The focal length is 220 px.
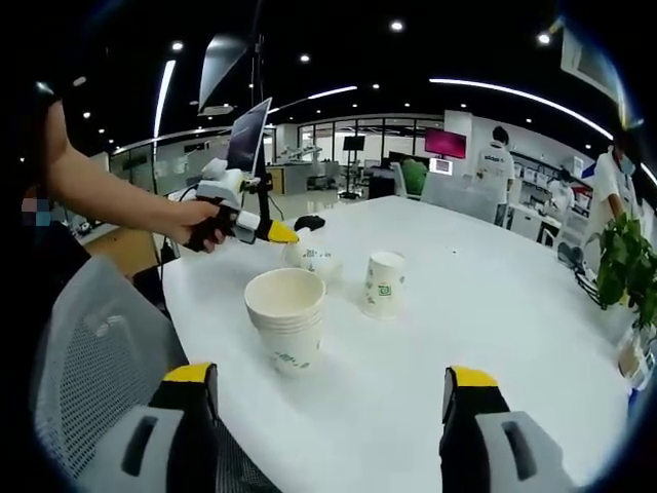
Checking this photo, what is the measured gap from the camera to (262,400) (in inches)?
7.40

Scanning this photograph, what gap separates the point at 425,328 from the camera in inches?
11.25

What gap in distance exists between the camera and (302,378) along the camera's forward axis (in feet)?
0.71

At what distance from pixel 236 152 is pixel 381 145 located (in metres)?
5.39

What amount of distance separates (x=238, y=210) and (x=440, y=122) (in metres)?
5.96

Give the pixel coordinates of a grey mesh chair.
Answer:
(92,359)

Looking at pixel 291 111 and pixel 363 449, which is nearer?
pixel 363 449

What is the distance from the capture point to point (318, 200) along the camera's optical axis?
14.383 ft

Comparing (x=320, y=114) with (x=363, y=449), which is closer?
(x=363, y=449)

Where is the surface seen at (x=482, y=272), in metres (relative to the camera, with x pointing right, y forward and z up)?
(0.374, 0.430, -0.020)

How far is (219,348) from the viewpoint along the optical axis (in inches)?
9.63

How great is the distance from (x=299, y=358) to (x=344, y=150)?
183.16 inches

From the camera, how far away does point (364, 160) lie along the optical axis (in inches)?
195.46

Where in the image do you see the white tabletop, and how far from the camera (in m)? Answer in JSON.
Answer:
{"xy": [493, 308], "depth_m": 0.313}

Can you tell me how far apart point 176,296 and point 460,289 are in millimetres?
553

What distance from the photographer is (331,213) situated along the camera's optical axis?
2.648 ft

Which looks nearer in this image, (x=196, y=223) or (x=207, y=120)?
(x=196, y=223)

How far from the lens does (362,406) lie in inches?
7.33

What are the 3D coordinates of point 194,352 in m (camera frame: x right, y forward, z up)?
(-0.180, 0.232, -0.118)
